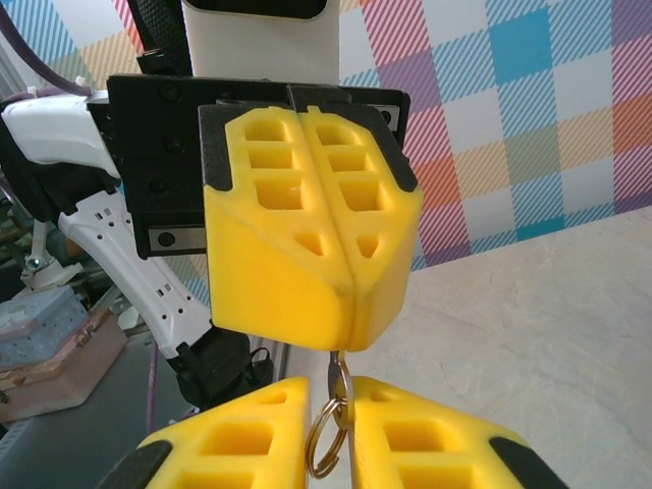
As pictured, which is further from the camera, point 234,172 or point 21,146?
point 21,146

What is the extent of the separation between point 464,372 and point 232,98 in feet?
1.484

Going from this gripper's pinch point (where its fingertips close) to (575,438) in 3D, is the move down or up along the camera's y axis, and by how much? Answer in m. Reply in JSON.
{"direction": "down", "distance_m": 0.145}

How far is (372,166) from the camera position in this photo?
0.322ft

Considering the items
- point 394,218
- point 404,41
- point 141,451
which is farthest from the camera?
point 404,41

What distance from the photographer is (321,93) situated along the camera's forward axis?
121 millimetres

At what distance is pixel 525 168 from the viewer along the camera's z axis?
2.272 ft

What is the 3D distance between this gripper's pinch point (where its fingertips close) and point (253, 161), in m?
0.057

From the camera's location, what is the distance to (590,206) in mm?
722

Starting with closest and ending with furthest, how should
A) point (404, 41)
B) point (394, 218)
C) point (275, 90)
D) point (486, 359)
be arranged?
point (394, 218) → point (275, 90) → point (486, 359) → point (404, 41)

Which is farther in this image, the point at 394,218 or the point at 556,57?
the point at 556,57

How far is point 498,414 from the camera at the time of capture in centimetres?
41.6

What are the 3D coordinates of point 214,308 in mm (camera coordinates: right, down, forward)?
(-24, 14, 91)

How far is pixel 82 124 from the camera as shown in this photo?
0.978ft

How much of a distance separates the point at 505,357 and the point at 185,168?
0.465 metres

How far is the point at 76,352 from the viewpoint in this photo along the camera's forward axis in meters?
0.687

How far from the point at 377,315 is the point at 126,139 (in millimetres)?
95

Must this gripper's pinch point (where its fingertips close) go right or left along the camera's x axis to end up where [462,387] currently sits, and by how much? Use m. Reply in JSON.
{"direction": "right", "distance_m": 0.161}

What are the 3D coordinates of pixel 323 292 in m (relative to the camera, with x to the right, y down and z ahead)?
(0.000, 0.008, 0.072)

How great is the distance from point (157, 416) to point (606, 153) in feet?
2.774

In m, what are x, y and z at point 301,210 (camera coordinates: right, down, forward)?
(-0.004, -0.007, 0.081)

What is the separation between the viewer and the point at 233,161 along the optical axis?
0.289ft

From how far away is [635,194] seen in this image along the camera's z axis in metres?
0.711

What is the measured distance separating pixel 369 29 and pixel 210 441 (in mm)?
647

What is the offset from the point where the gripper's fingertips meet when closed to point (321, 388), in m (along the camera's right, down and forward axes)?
(-0.001, 0.155, 0.439)

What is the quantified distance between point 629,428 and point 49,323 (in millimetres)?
816

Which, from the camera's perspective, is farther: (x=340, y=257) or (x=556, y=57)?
(x=556, y=57)
